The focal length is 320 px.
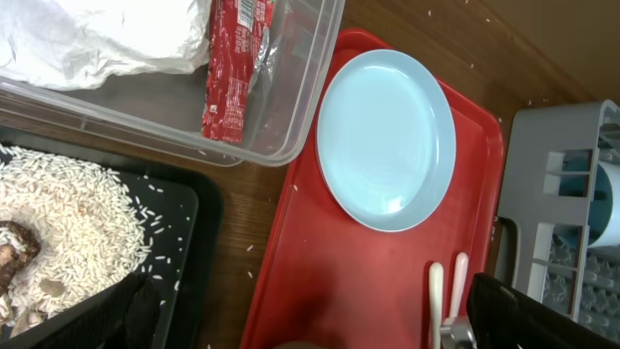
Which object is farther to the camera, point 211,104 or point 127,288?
point 211,104

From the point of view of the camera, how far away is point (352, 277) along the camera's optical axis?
0.326 metres

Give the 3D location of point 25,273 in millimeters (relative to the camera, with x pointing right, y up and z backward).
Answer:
(-176, -61, -199)

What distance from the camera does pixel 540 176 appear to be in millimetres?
417

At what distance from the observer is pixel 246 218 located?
27.7 centimetres

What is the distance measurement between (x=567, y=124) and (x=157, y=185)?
483 millimetres

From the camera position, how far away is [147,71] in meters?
0.216

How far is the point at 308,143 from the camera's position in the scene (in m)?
0.303

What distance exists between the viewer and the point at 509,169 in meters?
0.453

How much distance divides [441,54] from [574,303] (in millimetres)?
323

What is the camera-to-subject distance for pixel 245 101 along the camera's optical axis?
25.3 cm

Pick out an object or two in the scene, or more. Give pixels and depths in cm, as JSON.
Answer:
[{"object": "napkin", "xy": [84, 35], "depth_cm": 19.8}, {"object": "plate", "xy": [389, 140], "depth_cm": 34.9}, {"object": "scraps", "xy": [65, 234], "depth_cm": 21.2}]

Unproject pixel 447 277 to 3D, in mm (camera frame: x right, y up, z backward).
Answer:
(168, -127, -393)

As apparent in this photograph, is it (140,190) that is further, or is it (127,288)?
(140,190)

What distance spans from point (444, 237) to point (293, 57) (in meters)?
0.284

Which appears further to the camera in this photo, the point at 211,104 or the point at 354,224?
the point at 354,224

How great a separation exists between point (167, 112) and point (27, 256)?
0.125 meters

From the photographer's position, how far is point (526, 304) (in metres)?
0.071
